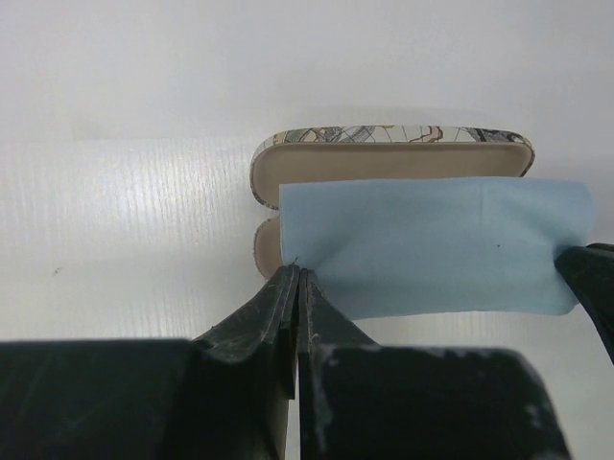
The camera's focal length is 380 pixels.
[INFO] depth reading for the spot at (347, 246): 15.6 centimetres
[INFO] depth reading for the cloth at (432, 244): 16.0 centimetres
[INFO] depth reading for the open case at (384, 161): 20.1 centimetres
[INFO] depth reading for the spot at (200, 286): 23.5 centimetres
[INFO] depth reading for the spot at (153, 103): 22.2 centimetres
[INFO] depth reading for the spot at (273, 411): 7.0 centimetres
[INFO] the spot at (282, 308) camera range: 9.9 centimetres
